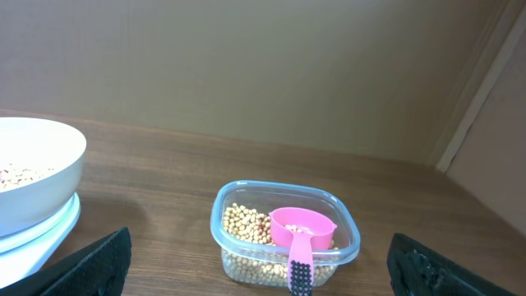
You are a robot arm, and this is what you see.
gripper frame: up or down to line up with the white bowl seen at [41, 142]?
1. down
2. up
1

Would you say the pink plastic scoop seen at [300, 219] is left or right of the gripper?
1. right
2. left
1

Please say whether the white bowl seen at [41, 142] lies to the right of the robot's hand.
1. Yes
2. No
2

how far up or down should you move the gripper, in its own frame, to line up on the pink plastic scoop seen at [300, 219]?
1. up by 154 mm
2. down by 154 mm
2

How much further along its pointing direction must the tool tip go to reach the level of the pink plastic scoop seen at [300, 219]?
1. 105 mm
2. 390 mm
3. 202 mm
3

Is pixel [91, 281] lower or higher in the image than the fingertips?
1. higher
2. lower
2

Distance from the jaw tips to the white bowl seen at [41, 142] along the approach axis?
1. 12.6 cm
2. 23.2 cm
2

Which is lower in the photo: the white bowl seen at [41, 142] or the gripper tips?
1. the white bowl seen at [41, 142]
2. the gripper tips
2

